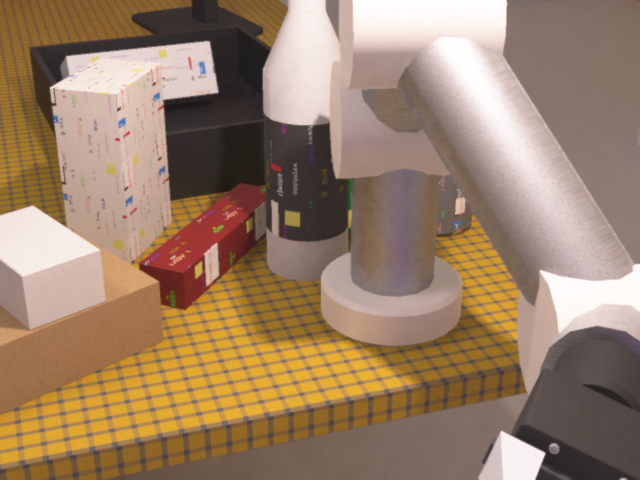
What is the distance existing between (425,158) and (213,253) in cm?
23.4

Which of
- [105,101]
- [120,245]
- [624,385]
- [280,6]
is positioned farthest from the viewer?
[280,6]

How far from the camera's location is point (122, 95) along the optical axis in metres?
0.863

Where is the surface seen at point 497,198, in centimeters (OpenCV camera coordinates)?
(11.2, -2.6, 62.3)

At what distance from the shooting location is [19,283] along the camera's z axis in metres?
0.701

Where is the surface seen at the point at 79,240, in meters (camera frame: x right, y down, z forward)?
(-0.181, 0.000, 0.743)

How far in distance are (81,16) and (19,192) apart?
2.623 ft

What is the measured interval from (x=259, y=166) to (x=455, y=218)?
23.7cm

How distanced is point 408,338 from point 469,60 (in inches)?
9.95

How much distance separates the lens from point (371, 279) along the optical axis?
2.633 feet

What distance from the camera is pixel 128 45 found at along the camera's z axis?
1.369 meters

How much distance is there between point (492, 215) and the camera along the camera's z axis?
24.76 inches

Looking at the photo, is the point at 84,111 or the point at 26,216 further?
the point at 84,111

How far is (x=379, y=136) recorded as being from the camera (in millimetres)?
728

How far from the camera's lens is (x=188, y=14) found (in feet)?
5.774

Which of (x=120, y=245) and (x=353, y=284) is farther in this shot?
(x=120, y=245)

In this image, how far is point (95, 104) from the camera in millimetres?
860

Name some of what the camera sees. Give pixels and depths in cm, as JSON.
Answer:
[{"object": "box", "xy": [46, 269], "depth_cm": 70.5}]
